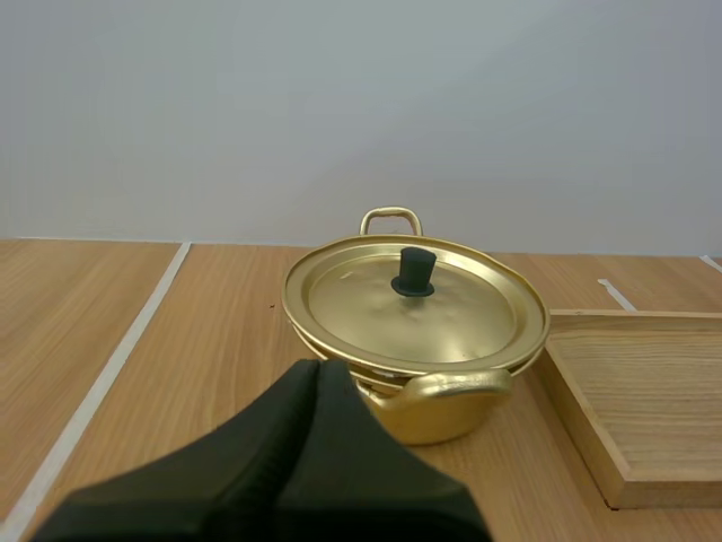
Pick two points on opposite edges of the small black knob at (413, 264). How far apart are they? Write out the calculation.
True span ~ 3.1 cm
Opposite edges: (412, 296), (415, 247)
Span in the image = sqrt((415 - 412)**2 + (296 - 247)**2) = 49 px
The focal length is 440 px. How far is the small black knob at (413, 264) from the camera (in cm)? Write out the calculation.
Depth = focal length * true span / span in the image = 440 * 3.1 / 49 = 27.8 cm
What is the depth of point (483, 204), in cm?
47.7
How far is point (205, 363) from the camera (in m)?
0.32
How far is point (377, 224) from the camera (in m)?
0.48
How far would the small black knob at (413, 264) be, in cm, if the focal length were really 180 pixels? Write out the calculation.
Depth = focal length * true span / span in the image = 180 * 3.1 / 49 = 11.4 cm
